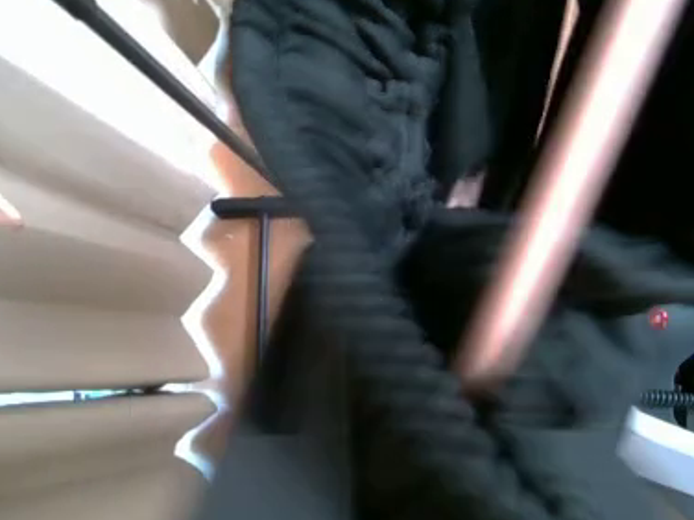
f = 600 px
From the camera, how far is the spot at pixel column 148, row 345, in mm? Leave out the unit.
1038
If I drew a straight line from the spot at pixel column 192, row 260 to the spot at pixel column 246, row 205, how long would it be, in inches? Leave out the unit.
6.4
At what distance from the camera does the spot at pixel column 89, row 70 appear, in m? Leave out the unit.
0.982
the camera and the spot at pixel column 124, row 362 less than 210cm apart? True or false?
True
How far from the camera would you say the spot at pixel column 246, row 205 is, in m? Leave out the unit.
1.264
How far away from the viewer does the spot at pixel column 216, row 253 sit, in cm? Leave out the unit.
129.5
